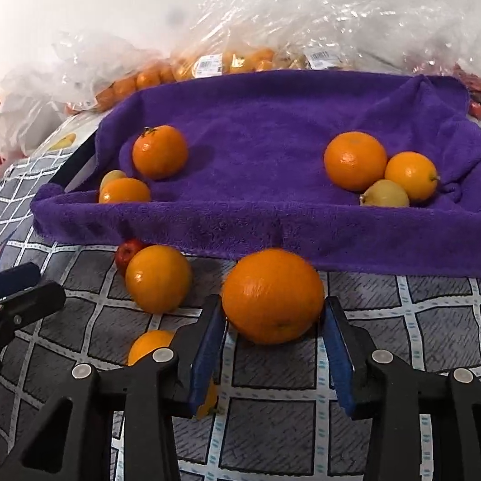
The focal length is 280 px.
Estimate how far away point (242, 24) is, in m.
0.31
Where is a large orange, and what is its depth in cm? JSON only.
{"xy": [272, 292], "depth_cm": 10.2}
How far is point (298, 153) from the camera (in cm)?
20.1
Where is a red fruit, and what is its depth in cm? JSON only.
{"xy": [127, 249], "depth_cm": 14.1}
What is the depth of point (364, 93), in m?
0.24
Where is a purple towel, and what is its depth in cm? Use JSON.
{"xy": [252, 186], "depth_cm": 18.3}
